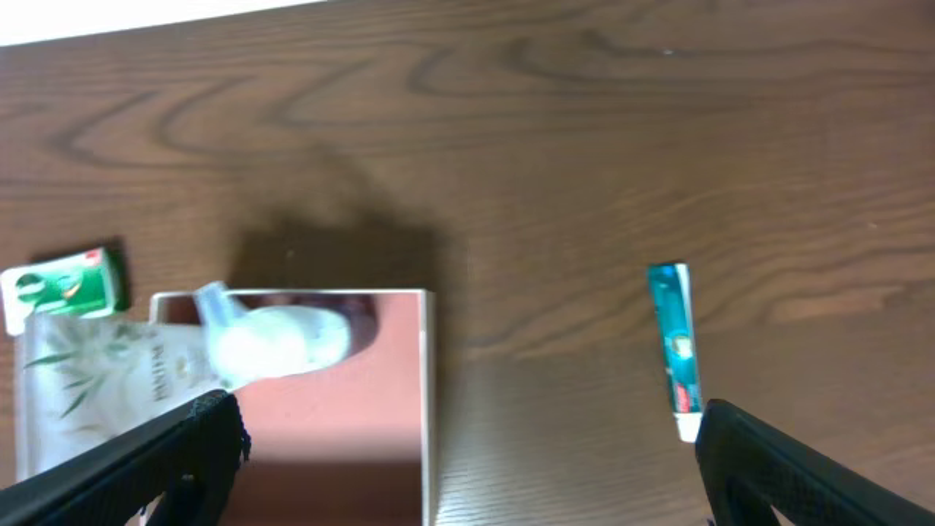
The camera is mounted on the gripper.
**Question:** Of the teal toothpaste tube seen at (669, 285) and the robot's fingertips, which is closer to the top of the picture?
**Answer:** the teal toothpaste tube seen at (669, 285)

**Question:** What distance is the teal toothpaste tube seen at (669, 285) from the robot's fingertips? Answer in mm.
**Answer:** 355 mm

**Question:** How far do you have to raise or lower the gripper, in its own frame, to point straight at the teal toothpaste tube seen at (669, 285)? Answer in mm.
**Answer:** 115 mm down

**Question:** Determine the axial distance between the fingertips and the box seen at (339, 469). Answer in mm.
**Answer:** 219 mm

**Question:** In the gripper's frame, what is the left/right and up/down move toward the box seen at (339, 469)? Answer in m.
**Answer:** 0.107 m to the left; 0.257 m down

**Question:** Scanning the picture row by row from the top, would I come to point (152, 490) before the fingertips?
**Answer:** no

